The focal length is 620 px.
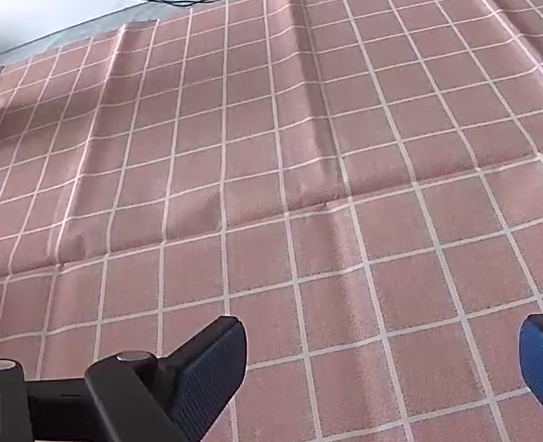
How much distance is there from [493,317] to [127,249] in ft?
0.712

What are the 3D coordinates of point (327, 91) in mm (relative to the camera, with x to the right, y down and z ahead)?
(40, -93, 441)

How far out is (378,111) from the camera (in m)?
0.409

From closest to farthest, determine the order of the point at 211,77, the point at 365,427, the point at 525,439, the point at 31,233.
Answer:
the point at 525,439 → the point at 365,427 → the point at 31,233 → the point at 211,77

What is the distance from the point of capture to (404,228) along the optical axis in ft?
1.081

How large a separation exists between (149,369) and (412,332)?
0.648 feet

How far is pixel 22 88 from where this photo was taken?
1.927 feet

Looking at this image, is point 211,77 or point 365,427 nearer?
point 365,427

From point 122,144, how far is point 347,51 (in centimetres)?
18.9

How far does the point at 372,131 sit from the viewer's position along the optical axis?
0.393 m

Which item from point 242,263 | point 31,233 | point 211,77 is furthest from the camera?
point 211,77

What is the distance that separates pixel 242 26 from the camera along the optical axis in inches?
21.79

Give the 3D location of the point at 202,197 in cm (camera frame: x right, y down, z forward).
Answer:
(-4.4, -1.4, 38.8)

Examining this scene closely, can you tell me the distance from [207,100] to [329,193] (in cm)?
16.0

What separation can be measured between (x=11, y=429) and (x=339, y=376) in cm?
21.4

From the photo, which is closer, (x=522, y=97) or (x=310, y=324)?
(x=310, y=324)

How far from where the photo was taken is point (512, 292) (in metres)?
0.283

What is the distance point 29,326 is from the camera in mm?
351

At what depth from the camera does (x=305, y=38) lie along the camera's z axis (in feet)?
1.651

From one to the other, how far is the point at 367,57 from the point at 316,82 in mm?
48

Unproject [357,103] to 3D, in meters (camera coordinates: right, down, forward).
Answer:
(0.059, -0.081, 0.421)

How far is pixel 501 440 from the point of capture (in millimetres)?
233
